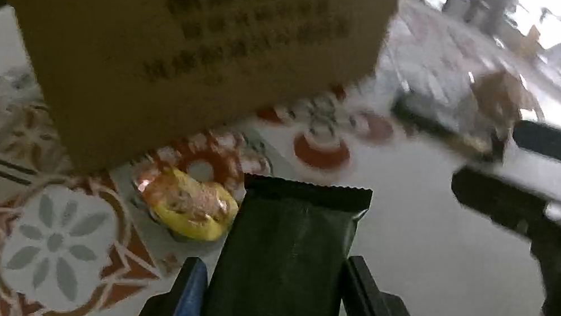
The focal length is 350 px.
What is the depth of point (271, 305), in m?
0.106
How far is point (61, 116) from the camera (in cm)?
14.6
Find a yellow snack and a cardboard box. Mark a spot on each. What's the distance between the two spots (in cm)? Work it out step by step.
Yellow snack: pixel (194, 210), depth ≈ 15.3 cm
Cardboard box: pixel (179, 6), depth ≈ 14.2 cm
Difference in the image plane ≈ 9.4 cm
Depth difference = 15.3 - 14.2 = 1.1 cm
Total distance = √(difference in the image plane² + depth difference²) = √(9.4² + 1.1²) = 9.5 cm
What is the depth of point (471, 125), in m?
0.222
